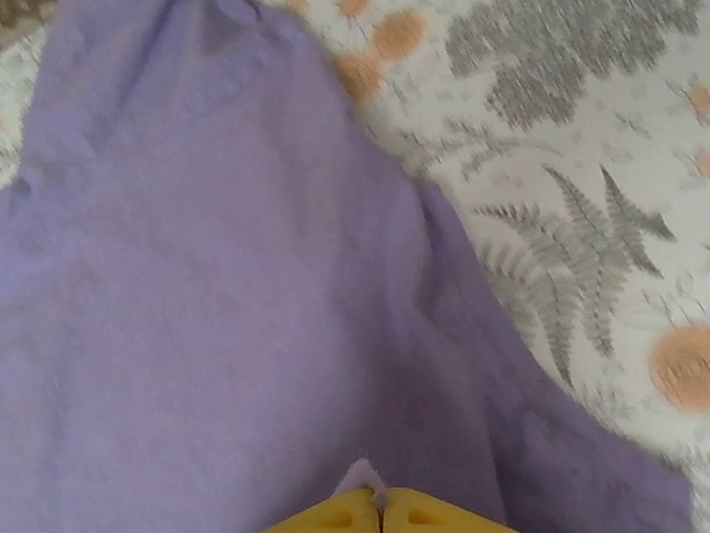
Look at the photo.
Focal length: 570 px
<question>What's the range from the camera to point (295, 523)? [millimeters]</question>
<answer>77</answer>
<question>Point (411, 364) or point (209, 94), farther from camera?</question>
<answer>point (209, 94)</answer>
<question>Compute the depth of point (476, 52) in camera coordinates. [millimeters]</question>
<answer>323</answer>
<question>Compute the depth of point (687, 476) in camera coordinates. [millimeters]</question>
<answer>238</answer>
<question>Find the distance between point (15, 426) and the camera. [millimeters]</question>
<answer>335</answer>
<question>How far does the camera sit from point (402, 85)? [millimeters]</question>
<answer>329</answer>
